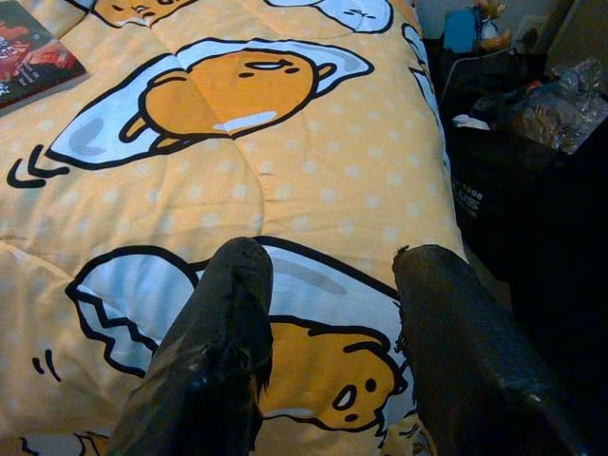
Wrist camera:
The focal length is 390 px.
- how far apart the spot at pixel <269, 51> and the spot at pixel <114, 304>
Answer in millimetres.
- 257 millimetres
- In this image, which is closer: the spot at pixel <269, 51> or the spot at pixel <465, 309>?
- the spot at pixel <465, 309>
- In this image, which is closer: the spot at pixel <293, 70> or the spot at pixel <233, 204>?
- the spot at pixel <233, 204>
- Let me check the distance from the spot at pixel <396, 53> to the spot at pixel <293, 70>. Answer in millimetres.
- 128 millimetres
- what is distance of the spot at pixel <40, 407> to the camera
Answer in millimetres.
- 300 millimetres
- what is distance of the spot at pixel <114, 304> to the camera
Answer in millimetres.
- 260 millimetres
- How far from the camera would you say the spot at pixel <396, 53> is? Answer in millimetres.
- 403 millimetres
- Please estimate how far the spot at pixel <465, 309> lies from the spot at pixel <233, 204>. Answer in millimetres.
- 208 millimetres
